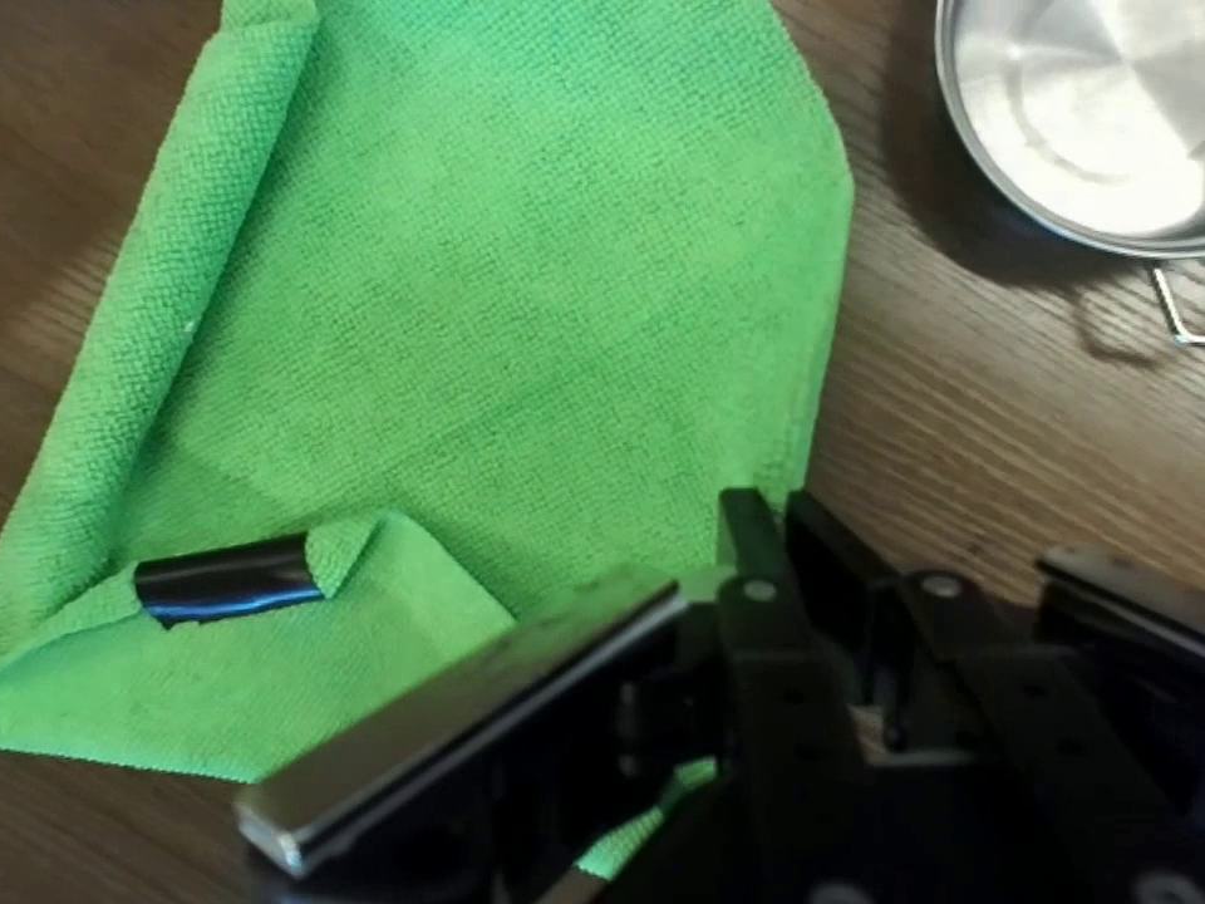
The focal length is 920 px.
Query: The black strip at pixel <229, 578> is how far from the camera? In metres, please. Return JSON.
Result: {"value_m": 0.231}
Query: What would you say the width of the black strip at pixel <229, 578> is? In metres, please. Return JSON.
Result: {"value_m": 0.017}
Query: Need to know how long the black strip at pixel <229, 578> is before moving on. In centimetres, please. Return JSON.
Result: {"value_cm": 4.4}
